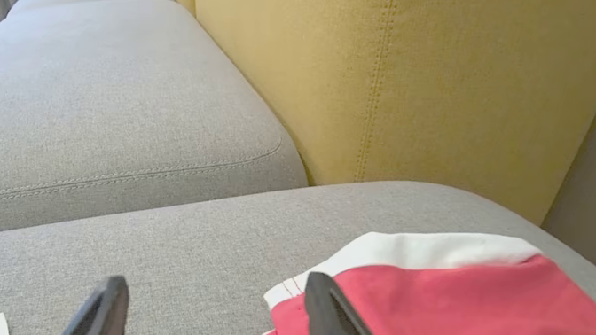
Work out whether the surface at (x=410, y=148) or the surface at (x=100, y=261) is the more distant one. Return JSON.
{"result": "surface at (x=410, y=148)"}
the surface at (x=388, y=106) further than 40 centimetres from cam
Return JSON.
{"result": true}
How far is the surface at (x=435, y=260) to the surface at (x=100, y=261), in cm? Return JSON.
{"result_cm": 19.2}
Can you estimate how far the surface at (x=410, y=148) is from the surface at (x=388, y=106), in cm? Return JSON.
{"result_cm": 5.3}
Along the viewing direction, how far away is the surface at (x=253, y=11), in cm? Return JSON.
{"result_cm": 75.7}
Tell me how far into the scene the surface at (x=350, y=286) sits, measured from the camera. Answer in cm. Return JSON.
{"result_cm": 19.1}
Say the depth of the surface at (x=169, y=220). Answer in cm. Return JSON.
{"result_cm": 31.8}
Quick one: depth of the surface at (x=435, y=260), in cm? Return JSON.
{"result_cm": 22.0}
